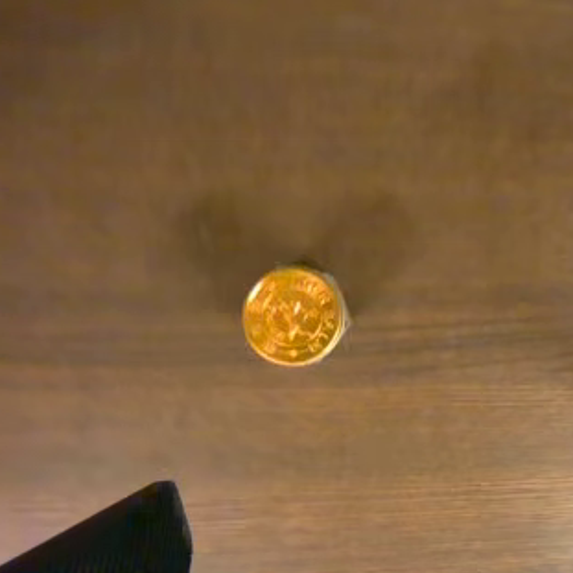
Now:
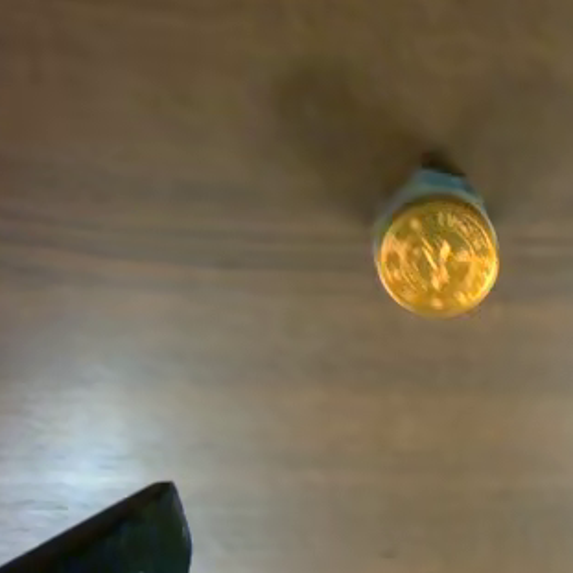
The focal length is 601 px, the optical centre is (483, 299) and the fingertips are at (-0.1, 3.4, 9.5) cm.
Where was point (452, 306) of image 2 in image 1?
[305, 355]
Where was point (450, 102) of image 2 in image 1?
[314, 221]
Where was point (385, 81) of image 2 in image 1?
[263, 209]
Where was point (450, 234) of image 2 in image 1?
[300, 294]
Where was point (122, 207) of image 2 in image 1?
[51, 319]
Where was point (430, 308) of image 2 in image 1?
[287, 357]
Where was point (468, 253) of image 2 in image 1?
[316, 308]
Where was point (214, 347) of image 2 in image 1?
[134, 436]
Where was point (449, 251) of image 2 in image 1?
[301, 308]
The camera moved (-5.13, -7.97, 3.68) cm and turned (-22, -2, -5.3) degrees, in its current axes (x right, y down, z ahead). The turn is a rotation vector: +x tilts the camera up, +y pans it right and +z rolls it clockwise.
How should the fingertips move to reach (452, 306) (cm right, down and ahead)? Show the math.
Match in image 1: (305, 355)
Lens distortion: small
With the camera's turn undone = (305, 355) rotated by (22, 2, 5.3) degrees = (327, 103)
Disparity in y = 103 - 306 = -203 px
Pixels from centre = 103 - 299 = -196 px
Depth = (focal length * move down - pixels from centre * move ahead) / disparity = (601 * (-7.97) - (-196) * 3.68) / (-203) = (-4789.97 - (-721.28)) / (-203) = -4068.69 / (-203) = 20.0 cm
Right of the camera = (x - centre x) * depth / focal length = (452 - 483) * 20.0 / 601 = -1.0 cm
Down from the camera = (y - centre y) * depth / focal length = (306 - 299) * 20.0 / 601 = 0.2 cm
Offset = (right, down, depth) - fingertips = (-1.0, 0.2, 20.0) - (-0.1, 3.4, 9.5) = (-0.9, -3.2, 10.5) cm
Would closing now pinch that exact spot? no
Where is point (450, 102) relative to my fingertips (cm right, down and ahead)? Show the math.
Match in image 1: (314, 221)
Lens distortion: small
With the camera's turn undone = (314, 221) rotated by (22, 2, 5.3) degrees = (335, -55)
Disparity in y = -55 - 102 = -157 px
Pixels from centre = -55 - 299 = -354 px
Depth = (focal length * move down - pixels from centre * move ahead) / disparity = (601 * (-7.97) - (-354) * 3.68) / (-157) = (-4789.97 - (-1302.72)) / (-157) = -3487.25 / (-157) = 22.2 cm
Right of the camera = (x - centre x) * depth / focal length = (450 - 483) * 22.2 / 601 = -1.2 cm
Down from the camera = (y - centre y) * depth / focal length = (102 - 299) * 22.2 / 601 = -7.3 cm
Offset = (right, down, depth) - fingertips = (-1.2, -7.3, 22.2) - (-0.1, 3.4, 9.5) = (-1.1, -10.7, 12.7) cm
Would closing now pinch that exact spot? no
